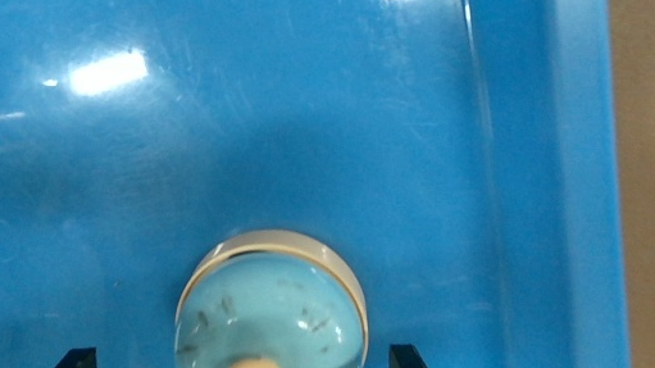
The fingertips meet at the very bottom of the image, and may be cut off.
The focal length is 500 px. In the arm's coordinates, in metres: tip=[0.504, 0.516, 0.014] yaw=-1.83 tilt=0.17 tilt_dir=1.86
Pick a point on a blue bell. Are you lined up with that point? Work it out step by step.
Blue bell: at (271, 337)
Spot straight below the gripper: (243, 355)
Gap right in the picture ≈ 0.012 m
Gap up in the picture ≈ 0.019 m
Picture right, in the arm's axes = (cos(yaw), sin(yaw)) = (cos(-1.83), sin(-1.83)) = (-0.256, -0.967)
Picture up, in the arm's axes = (-sin(yaw), cos(yaw)) = (0.967, -0.256)
Move = gap right × picture right + gap up × picture up = 0.012 × (-0.256, -0.967) + 0.019 × (0.967, -0.256) = (0.015, -0.016) m
Target = tip + move = (0.504, 0.516) + (0.015, -0.016) = (0.519, 0.500) m
Length of the move = √(0.015² + (-0.016)²) = 0.022 m
Lined up (within 0.02 m)? 0.022 ≥ 0.02, so no
